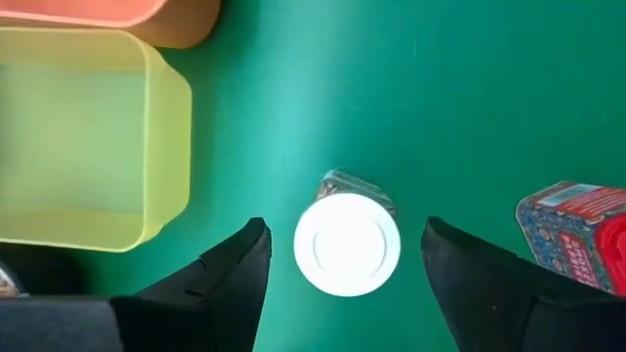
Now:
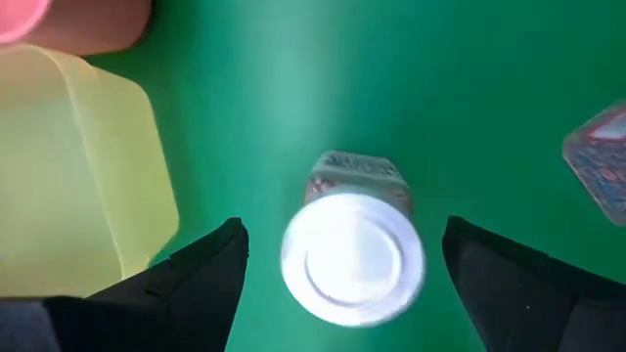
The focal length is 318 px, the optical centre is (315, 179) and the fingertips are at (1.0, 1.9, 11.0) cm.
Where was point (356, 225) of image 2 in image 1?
[359, 221]
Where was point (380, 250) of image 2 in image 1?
[373, 240]
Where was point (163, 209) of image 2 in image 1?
[180, 188]
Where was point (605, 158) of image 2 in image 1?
[544, 221]
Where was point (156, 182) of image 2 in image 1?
[179, 162]
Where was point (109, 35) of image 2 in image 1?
[179, 34]
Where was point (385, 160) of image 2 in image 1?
[377, 187]
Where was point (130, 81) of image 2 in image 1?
[183, 78]
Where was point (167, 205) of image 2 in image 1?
[182, 183]
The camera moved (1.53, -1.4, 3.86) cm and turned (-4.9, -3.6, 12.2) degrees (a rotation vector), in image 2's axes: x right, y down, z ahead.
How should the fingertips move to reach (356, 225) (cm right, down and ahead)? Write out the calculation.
In image 1: (359, 221)
Lens distortion: small
With the camera's turn undone = (359, 221) rotated by (4.9, 3.6, -12.2) degrees = (384, 182)
Shift in y = 182 - 225 = -43 px
Pixels from centre = 182 - 179 = 3 px
Depth = (focal length × move down - pixels from centre × move ahead) / shift = (318 × (-1.4) - 3 × 3.86) / (-43) = (-445.2 - 11.58) / (-43) = -456.78 / (-43) = 10.6 cm
Right of the camera = (x - centre x) × depth / focal length = (356 - 315) × 10.6 / 318 = 1.4 cm
Down from the camera = (y - centre y) × depth / focal length = (225 - 179) × 10.6 / 318 = 1.5 cm
Offset = (right, down, depth) - fingertips = (1.4, 1.5, 10.6) - (1.0, 1.9, 11.0) = (0.4, -0.4, -0.4) cm
Is that point where the fingertips would close? yes
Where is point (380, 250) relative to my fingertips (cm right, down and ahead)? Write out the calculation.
In image 1: (373, 240)
Lens distortion: small
With the camera's turn undone = (373, 240) rotated by (4.9, 3.6, -12.2) degrees = (402, 197)
Shift in y = 197 - 250 = -53 px
Pixels from centre = 197 - 179 = 18 px
Depth = (focal length × move down - pixels from centre × move ahead) / shift = (318 × (-1.4) - 18 × 3.86) / (-53) = (-445.2 - 69.48) / (-53) = -514.68 / (-53) = 9.7 cm
Right of the camera = (x - centre x) × depth / focal length = (380 - 315) × 9.7 / 318 = 2.0 cm
Down from the camera = (y - centre y) × depth / focal length = (250 - 179) × 9.7 / 318 = 2.2 cm
Offset = (right, down, depth) - fingertips = (2.0, 2.2, 9.7) - (1.0, 1.9, 11.0) = (1.0, 0.3, -1.3) cm
Is that point where the fingertips would close? yes
